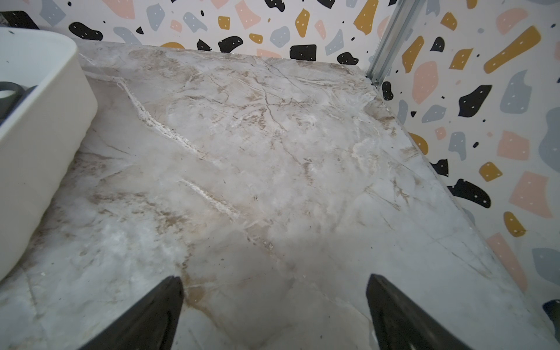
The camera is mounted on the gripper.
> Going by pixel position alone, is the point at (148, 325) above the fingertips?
No.
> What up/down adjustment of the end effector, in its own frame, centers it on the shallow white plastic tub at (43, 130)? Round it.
Up: 5 cm.
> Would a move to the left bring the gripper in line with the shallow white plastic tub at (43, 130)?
Yes.
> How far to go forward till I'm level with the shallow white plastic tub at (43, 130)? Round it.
About 9 cm.
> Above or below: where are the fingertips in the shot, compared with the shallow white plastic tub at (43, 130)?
Below.
